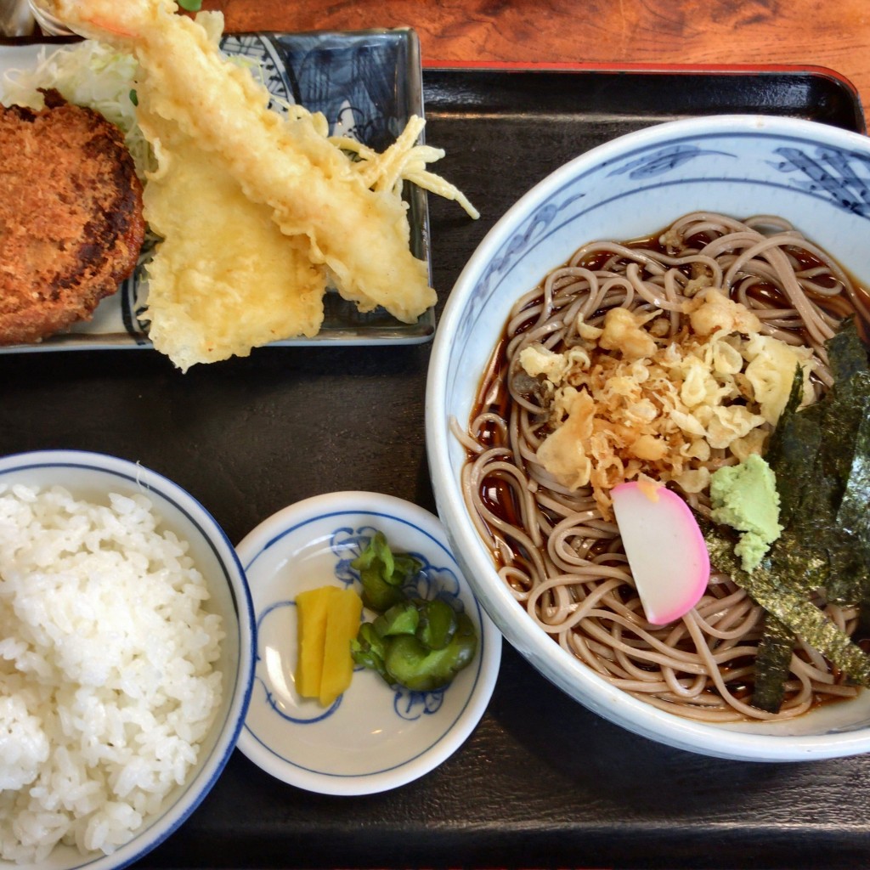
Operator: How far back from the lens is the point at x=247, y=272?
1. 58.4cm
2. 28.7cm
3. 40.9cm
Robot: 3.
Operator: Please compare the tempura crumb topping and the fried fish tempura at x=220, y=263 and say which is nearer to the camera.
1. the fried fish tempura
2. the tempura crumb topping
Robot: 2.
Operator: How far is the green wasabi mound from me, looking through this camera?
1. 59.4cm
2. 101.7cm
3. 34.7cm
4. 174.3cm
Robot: 3.
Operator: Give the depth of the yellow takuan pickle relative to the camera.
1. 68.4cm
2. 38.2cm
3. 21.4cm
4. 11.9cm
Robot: 2.
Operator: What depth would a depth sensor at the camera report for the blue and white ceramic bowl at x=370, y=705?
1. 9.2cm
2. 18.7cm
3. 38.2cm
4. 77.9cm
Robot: 3.
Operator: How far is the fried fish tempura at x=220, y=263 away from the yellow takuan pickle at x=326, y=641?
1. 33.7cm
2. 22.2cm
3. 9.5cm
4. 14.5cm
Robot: 4.
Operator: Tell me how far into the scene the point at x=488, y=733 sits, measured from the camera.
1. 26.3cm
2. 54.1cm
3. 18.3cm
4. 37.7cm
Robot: 4.
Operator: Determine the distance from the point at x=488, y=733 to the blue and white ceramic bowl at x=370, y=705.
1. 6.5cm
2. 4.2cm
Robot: 2.
